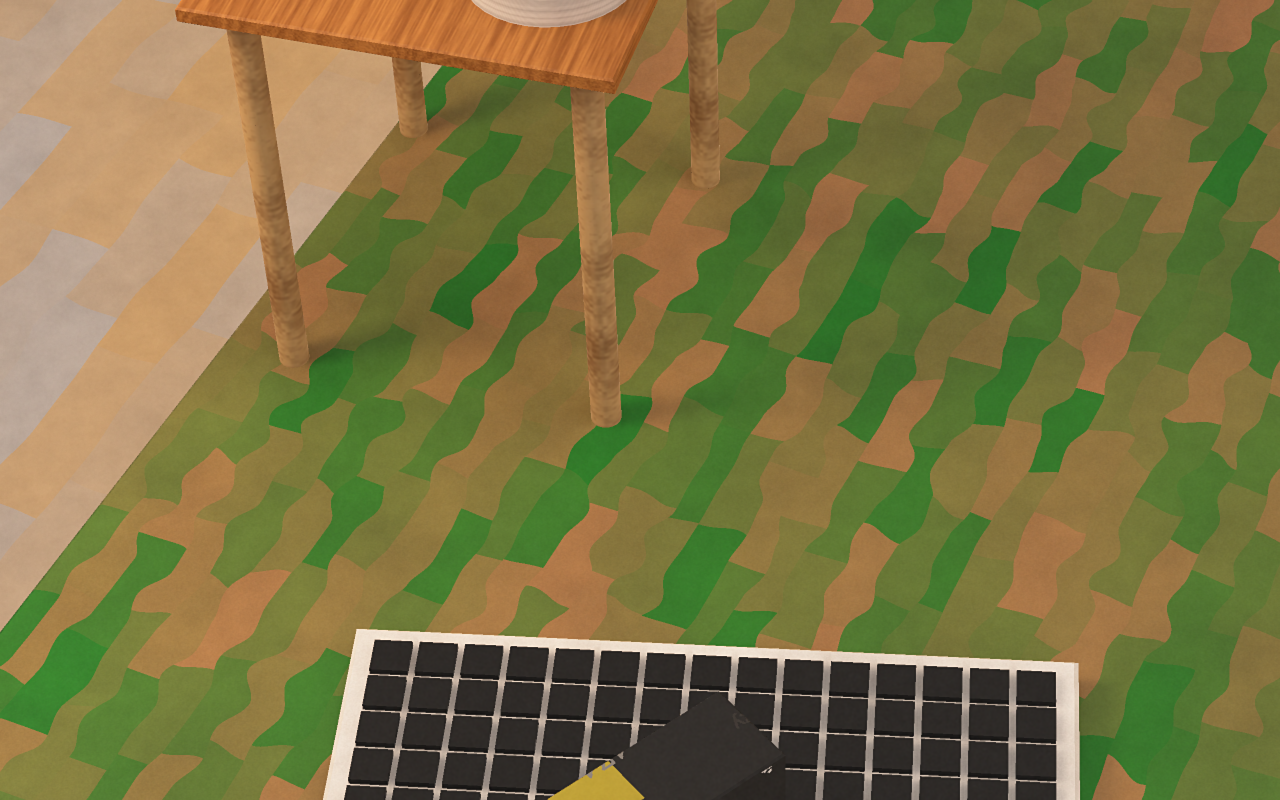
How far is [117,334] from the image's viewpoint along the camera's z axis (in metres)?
2.61

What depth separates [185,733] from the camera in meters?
1.30

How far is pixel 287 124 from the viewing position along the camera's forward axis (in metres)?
2.79

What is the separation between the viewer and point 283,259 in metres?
1.40

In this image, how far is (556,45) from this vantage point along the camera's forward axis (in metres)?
1.27

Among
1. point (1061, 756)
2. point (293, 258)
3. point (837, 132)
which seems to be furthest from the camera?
point (837, 132)

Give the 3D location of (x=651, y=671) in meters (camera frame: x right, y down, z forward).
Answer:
(0.005, 0.112, 1.297)

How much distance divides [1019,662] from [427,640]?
0.806ft

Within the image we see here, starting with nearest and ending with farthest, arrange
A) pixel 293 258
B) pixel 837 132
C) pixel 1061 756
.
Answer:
pixel 1061 756 < pixel 293 258 < pixel 837 132

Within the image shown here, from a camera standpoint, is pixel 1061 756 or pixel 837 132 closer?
pixel 1061 756

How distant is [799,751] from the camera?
1265mm

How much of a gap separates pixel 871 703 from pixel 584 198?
0.793 ft

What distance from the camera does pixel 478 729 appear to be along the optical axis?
1.28 m

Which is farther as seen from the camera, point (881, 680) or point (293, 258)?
point (293, 258)

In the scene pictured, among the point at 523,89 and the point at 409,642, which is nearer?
the point at 409,642

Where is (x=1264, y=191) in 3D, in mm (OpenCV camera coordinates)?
(300, -100, 1515)

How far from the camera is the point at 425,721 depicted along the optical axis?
1282mm

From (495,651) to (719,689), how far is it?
0.311 ft

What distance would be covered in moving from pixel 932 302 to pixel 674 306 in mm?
120

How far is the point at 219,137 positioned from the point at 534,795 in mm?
1606

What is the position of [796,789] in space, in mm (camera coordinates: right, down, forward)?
(62, 155, 1252)

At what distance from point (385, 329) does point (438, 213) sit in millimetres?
82

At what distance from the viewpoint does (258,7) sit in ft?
4.23
